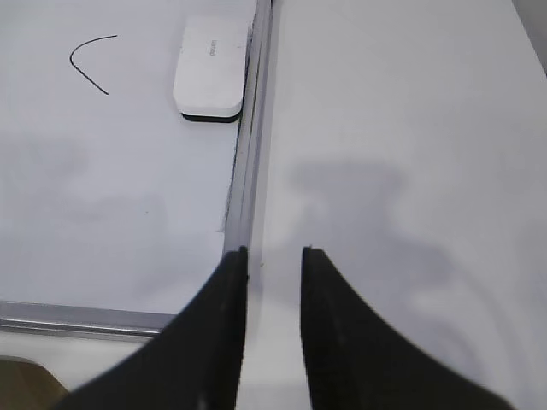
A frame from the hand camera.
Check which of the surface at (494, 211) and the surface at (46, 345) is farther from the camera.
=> the surface at (494, 211)
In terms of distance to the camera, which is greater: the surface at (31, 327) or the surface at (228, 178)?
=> the surface at (228, 178)
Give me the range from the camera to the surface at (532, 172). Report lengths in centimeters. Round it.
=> about 39 cm
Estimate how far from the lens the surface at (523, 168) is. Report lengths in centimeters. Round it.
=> about 39 cm
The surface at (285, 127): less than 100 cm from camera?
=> yes
